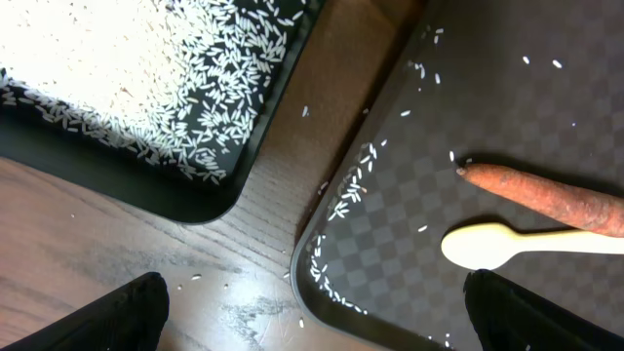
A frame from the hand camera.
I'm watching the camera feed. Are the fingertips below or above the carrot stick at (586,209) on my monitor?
Below
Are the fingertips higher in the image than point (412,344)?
Yes
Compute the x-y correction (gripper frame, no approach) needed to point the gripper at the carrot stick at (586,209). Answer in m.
Right 0.182 meters, down 0.040 meters
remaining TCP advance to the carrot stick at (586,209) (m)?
About 0.108 meters
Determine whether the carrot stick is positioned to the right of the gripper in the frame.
Yes
